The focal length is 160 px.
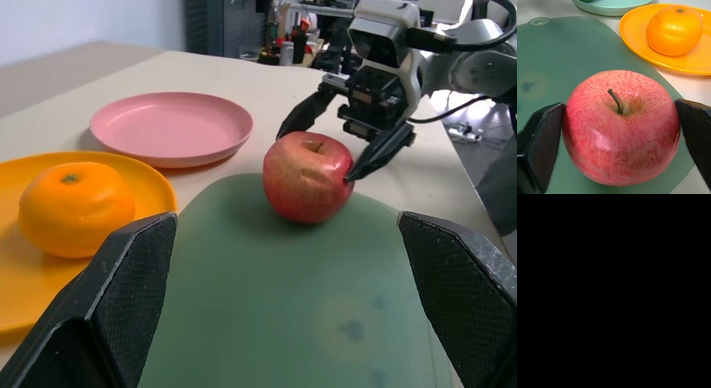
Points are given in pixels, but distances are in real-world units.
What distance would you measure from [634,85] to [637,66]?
127 mm

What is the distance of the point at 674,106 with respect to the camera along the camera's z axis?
9.7cm

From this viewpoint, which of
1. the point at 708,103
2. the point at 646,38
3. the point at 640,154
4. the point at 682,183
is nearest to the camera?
the point at 640,154

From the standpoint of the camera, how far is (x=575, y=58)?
22.6cm

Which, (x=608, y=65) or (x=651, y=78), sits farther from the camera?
(x=608, y=65)

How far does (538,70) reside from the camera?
20.7 centimetres

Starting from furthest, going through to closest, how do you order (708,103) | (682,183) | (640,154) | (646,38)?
(646,38) → (708,103) → (682,183) → (640,154)

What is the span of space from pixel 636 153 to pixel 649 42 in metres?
0.211

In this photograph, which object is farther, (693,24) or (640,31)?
(640,31)

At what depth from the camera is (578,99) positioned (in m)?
0.089

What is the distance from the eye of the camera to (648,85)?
10.3 centimetres

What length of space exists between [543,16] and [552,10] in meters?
0.028

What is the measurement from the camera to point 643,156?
7.6 centimetres

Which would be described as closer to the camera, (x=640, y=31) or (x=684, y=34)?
(x=684, y=34)

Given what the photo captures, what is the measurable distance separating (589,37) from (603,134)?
0.743 feet

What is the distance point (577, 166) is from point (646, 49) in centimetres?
20.8

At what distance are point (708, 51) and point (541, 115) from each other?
0.878ft

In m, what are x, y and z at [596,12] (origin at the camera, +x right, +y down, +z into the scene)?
(-0.035, -0.174, 0.325)

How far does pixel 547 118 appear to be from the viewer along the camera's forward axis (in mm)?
70

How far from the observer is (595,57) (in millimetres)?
231

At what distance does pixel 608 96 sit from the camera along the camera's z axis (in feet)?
0.298

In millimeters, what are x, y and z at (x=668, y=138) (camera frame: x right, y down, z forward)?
(26, 20, 79)

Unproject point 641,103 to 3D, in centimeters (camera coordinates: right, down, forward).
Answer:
(1.6, 0.4, 9.1)
